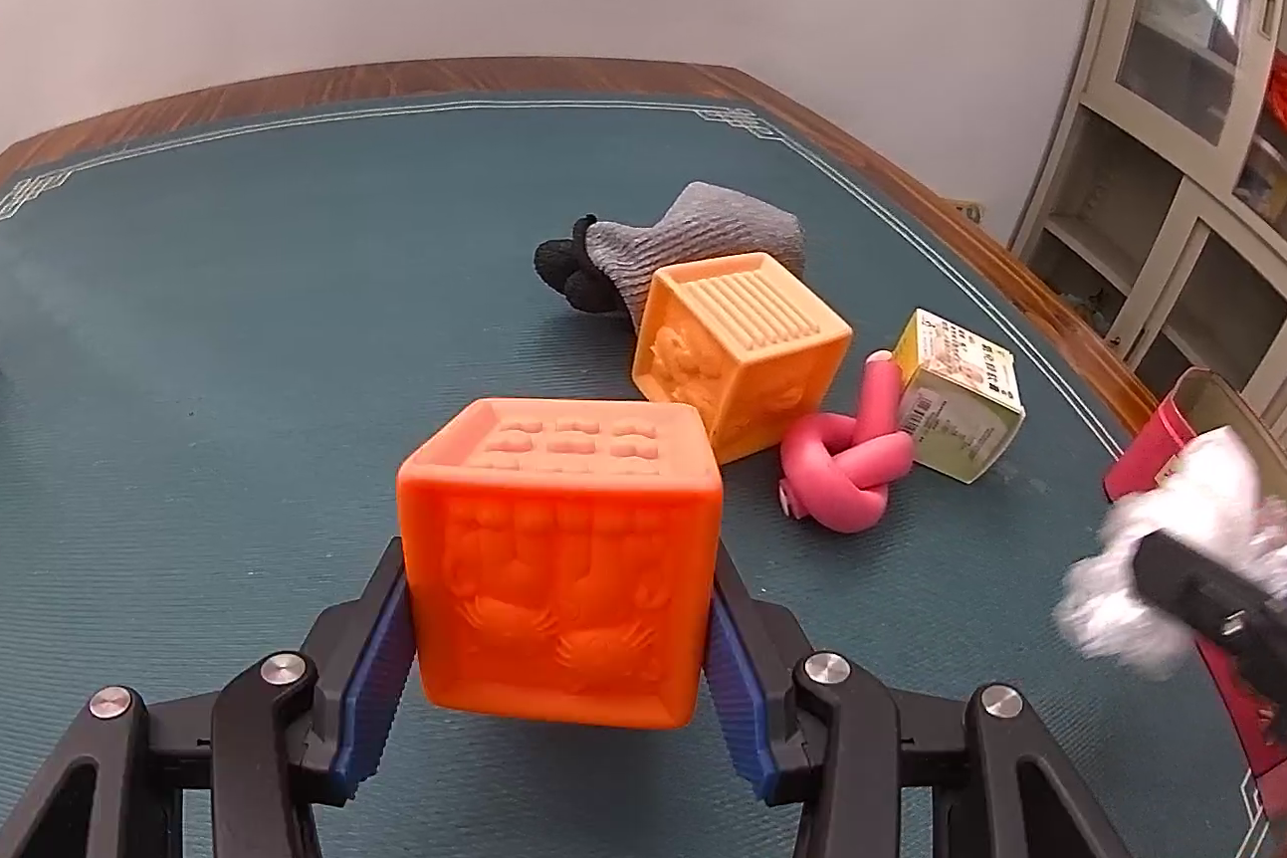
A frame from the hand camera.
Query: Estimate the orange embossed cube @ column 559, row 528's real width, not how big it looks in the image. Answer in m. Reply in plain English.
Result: About 0.051 m.
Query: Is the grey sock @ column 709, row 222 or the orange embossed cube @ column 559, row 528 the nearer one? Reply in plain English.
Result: The orange embossed cube, I think.
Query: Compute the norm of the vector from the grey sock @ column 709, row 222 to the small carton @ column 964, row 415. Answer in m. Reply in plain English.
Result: Somewhere around 0.128 m.
